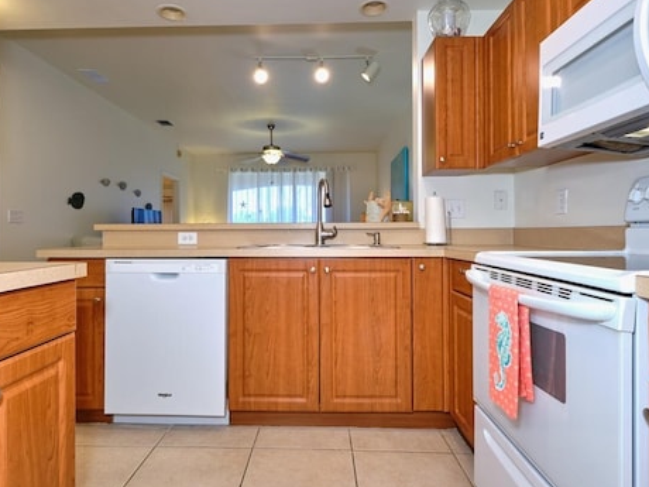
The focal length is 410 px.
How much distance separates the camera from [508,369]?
3.71 feet

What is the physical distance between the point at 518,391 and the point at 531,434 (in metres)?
0.11

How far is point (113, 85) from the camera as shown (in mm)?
4172

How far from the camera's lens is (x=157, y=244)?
242cm

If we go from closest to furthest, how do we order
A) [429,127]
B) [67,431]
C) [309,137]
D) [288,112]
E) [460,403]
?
[67,431] → [460,403] → [429,127] → [288,112] → [309,137]

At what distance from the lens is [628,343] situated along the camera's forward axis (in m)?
0.79

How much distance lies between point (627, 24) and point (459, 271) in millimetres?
1076

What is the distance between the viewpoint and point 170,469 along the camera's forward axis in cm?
169

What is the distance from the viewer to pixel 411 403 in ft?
6.54

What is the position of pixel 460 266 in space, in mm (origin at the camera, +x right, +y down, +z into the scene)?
(610, 100, 1825)

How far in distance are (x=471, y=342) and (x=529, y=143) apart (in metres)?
0.86

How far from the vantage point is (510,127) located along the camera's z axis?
1832mm

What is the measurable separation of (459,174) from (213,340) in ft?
5.40

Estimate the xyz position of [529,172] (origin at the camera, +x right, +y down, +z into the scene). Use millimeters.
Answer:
(1137, -392, 2255)

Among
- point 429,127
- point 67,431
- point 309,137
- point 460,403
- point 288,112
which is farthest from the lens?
point 309,137

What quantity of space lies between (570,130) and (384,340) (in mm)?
1203

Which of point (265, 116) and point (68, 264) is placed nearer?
point (68, 264)

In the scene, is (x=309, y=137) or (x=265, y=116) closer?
(x=265, y=116)

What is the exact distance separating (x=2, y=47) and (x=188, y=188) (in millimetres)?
4173

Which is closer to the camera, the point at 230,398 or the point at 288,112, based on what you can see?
the point at 230,398

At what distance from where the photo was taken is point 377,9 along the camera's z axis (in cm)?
238

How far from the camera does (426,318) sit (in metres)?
1.99

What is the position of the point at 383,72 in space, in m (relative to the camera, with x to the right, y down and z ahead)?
(0.56, -1.64, 3.90)
